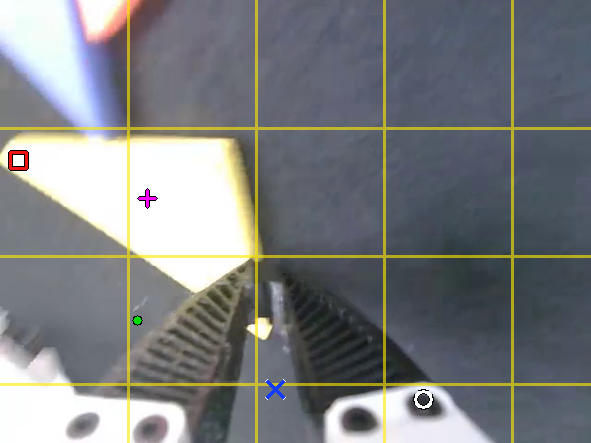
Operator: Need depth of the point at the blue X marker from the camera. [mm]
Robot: 166 millimetres
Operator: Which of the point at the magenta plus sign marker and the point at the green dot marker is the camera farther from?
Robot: the point at the green dot marker
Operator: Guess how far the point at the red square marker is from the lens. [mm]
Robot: 129 millimetres
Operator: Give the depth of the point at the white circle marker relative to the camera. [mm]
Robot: 79 millimetres
